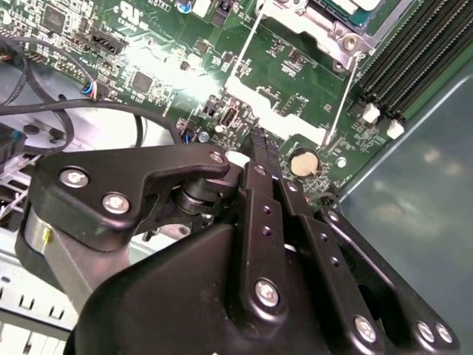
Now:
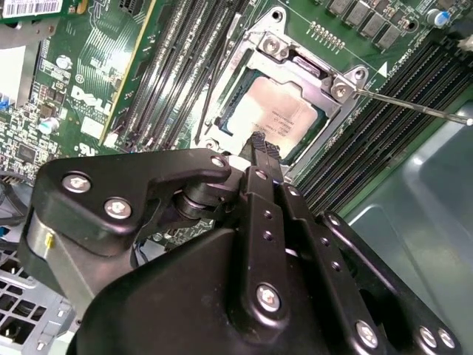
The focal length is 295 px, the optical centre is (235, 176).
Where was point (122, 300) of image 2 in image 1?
on the gripper
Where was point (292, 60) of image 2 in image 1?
out of view
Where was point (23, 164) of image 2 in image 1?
[49, 36]
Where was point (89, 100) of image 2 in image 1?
out of view
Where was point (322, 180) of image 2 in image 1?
[410, 47]
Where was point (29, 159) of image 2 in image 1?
[57, 27]
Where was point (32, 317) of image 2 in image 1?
hidden
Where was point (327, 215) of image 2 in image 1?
on the gripper
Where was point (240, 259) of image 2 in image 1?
on the gripper
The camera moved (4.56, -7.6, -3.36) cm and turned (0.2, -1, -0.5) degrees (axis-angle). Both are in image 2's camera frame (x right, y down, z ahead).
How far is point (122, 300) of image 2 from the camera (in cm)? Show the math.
Same point in image 1: it moves with the camera, so can't triangulate
Estimated depth ≈ 5.5 cm
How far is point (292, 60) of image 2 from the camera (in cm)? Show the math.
Same point in image 1: out of view, so can't triangulate
Estimated depth ≈ 15.8 cm
